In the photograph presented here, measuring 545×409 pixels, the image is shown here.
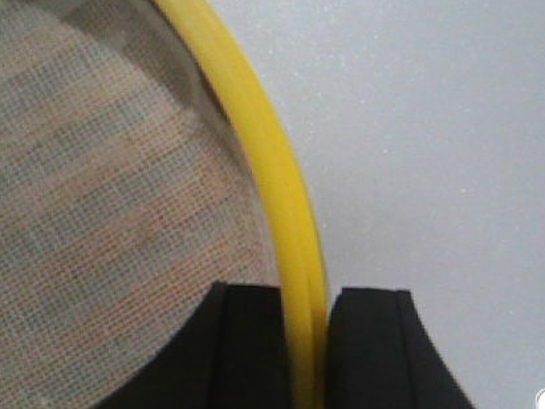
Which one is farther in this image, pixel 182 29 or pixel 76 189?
pixel 76 189

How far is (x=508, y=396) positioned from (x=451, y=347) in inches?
0.78

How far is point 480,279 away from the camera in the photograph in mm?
176

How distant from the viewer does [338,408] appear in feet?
0.28

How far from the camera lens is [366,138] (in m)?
0.18

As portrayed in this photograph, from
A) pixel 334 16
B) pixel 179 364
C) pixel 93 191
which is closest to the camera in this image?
pixel 179 364

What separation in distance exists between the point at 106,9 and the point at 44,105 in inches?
1.07

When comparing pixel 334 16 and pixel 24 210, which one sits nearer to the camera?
pixel 24 210

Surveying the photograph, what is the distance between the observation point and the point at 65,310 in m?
0.16

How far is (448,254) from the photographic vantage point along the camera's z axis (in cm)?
17.7

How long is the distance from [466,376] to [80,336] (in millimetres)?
101

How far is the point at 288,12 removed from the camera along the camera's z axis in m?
0.18

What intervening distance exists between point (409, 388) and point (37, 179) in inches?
4.28

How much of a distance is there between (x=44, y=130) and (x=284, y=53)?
0.218ft

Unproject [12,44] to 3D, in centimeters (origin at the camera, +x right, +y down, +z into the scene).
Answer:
(-6.2, -3.8, 15.9)

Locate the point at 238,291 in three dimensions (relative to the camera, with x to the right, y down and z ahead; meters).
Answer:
(-0.006, 0.015, 0.114)

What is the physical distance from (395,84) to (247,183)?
55mm

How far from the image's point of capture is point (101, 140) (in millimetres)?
158

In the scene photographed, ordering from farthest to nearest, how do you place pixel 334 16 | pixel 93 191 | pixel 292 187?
pixel 334 16 → pixel 93 191 → pixel 292 187

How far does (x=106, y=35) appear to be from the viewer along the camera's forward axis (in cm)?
15.6

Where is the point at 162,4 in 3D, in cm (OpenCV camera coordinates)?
(-1.9, -3.5, 11.5)

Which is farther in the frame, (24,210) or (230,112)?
(24,210)

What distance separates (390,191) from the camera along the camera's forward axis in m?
0.18
